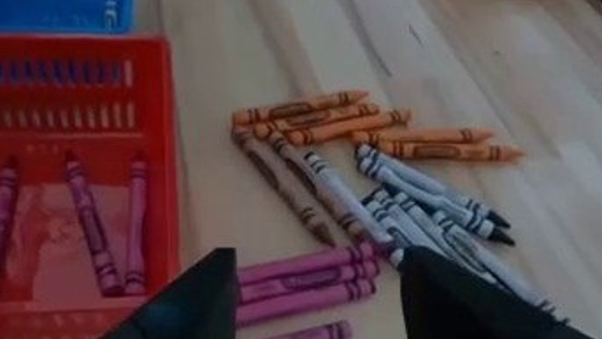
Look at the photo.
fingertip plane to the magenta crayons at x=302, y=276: 13.1 centimetres
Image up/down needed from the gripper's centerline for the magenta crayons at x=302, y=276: down
